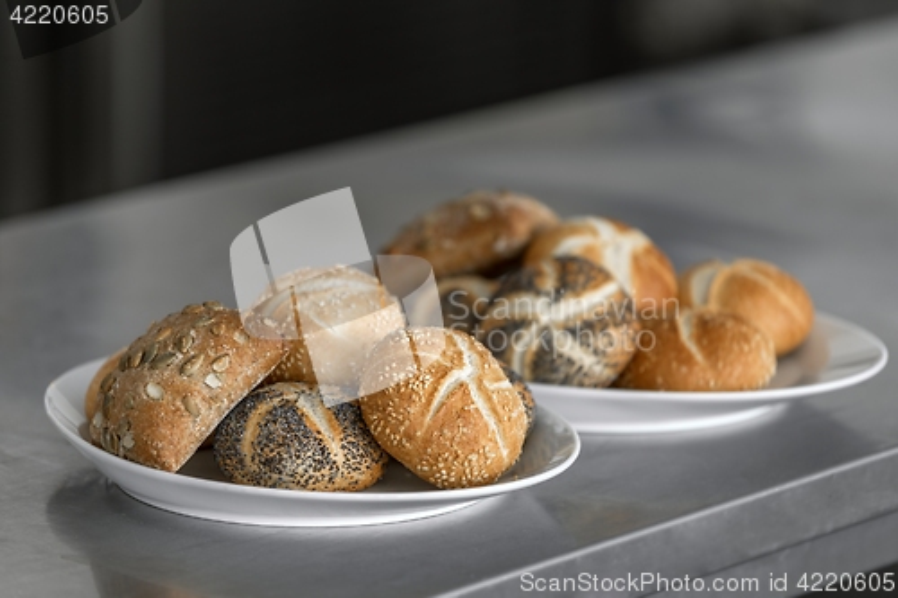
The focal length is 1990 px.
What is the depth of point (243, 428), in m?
1.046
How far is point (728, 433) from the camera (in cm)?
119.5
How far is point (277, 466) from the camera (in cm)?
103.6
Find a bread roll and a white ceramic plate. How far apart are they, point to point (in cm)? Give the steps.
Bread roll: at (178, 385), depth ≈ 104.9 cm
White ceramic plate: at (300, 503), depth ≈ 102.5 cm
Gap across the image ≈ 8.9 cm
Depth gap = 104.9 − 102.5 = 2.4 cm
Total distance = √(gap across the image² + depth gap²) = √(8.9² + 2.4²) = 9.2 cm
